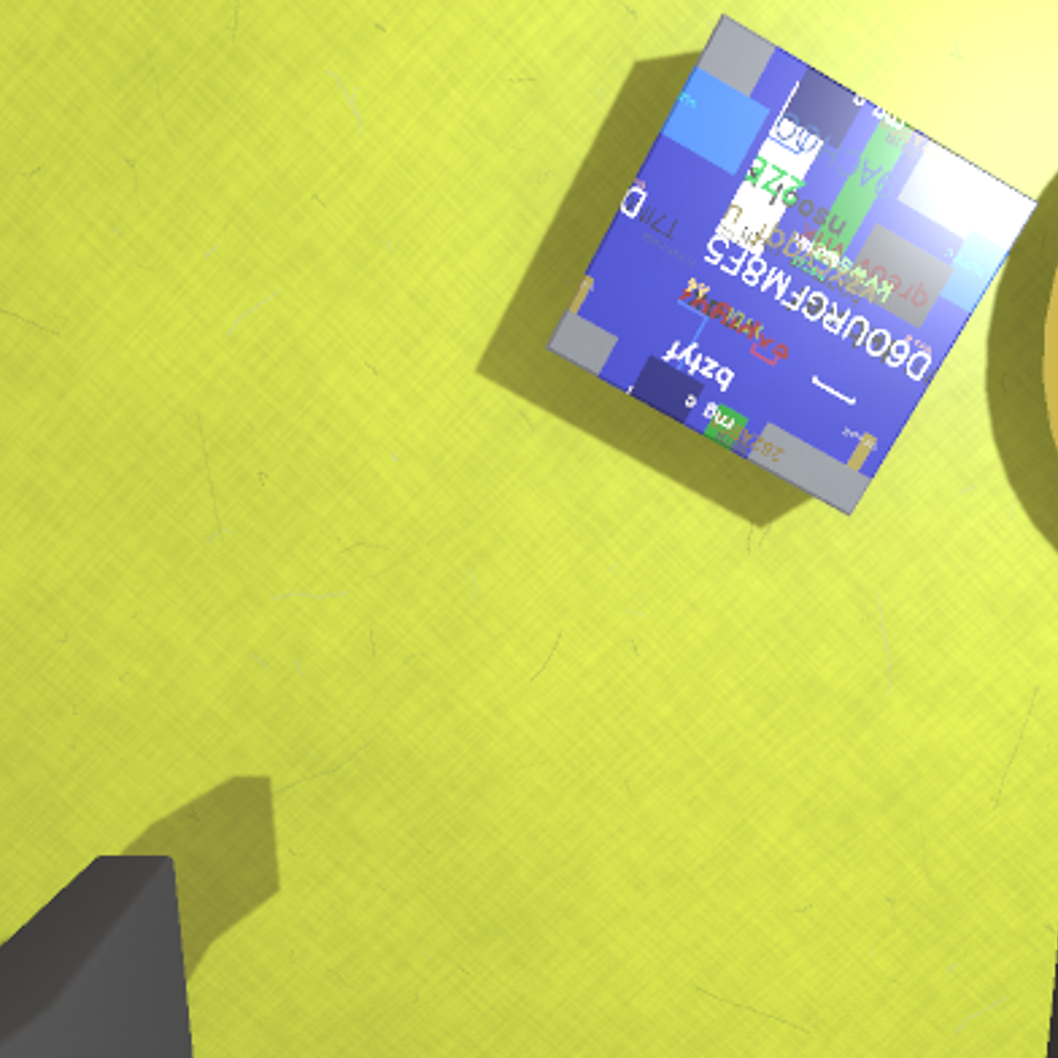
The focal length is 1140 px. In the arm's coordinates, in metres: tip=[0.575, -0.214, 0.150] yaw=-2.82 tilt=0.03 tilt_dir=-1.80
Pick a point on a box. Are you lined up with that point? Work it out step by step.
Box: at (789, 268)
Where the gripper would land: (605, 531)
Offset right in the image ≈ 0.042 m
Offset up in the image ≈ 0.068 m
Image right, in the arm's axes = (cos(yaw), sin(yaw)) = (cos(-2.82), sin(-2.82)) = (-0.949, -0.316)
Image up, in the arm's axes = (-sin(yaw), cos(yaw)) = (0.316, -0.949)
Move = offset right × image right + offset up × image up = 0.042 × (-0.949, -0.316) + 0.068 × (0.316, -0.949) = (-0.018, -0.078) m
New position = tip + move = (0.575, -0.214) + (-0.018, -0.078) = (0.557, -0.292) m
Distance to move = √((-0.018)² + (-0.078)²) = 0.080 m
Lined up (within 0.02 m)? 0.080 ≥ 0.02, so no
